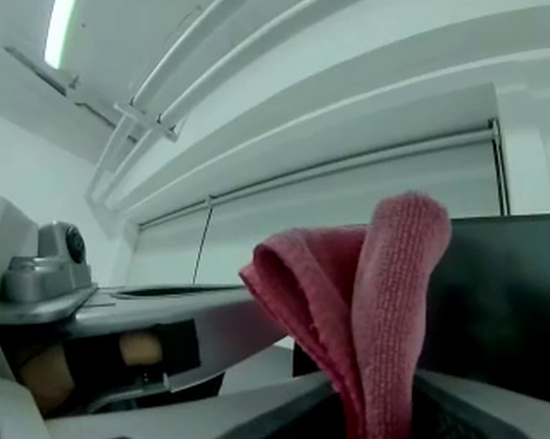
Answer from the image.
Give me the direct distance from the surface at (330,133) to the surface at (404,135).
Around 0.291 meters, point to point.
Give me the direct distance from the surface at (261,326) to the surface at (468,47).
Around 0.967 meters, point to point.
Give me the direct distance from the surface at (154,226) to the surface at (512,319).
Around 3.306 meters, point to point.
Which is closer to where the photo was taken from, the surface at (468,47) or the surface at (330,133)?
The surface at (468,47), I think.
I'm trying to tell which is farther from the camera, the surface at (404,135) or the surface at (426,353).
It would be the surface at (404,135).
distance from camera to the surface at (512,319)?
Somewhere near 0.149 meters.
Which one is deeper in the image, the surface at (154,226) or the surface at (261,326)?
The surface at (154,226) is the more distant one.
